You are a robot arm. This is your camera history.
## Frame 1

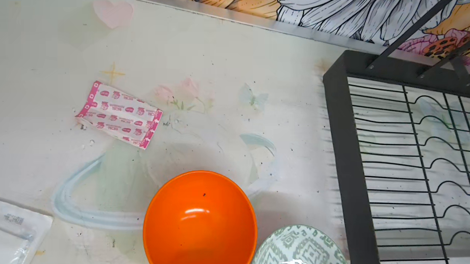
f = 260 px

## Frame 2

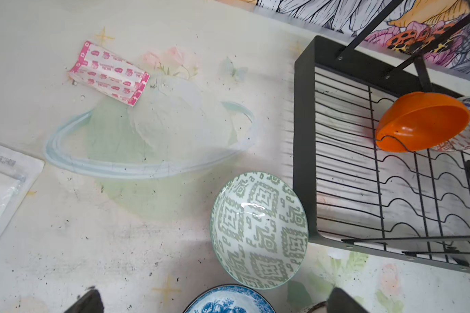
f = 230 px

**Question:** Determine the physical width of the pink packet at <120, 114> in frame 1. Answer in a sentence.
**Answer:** The span of the pink packet at <120, 114> in frame 1 from edge to edge is 54 mm.

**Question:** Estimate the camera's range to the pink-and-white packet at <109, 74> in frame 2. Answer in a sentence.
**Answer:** The pink-and-white packet at <109, 74> in frame 2 has a depth from the camera of 307 mm.

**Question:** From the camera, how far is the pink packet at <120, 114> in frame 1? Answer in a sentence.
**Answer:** The z-distance from the camera to the pink packet at <120, 114> in frame 1 is 324 mm.

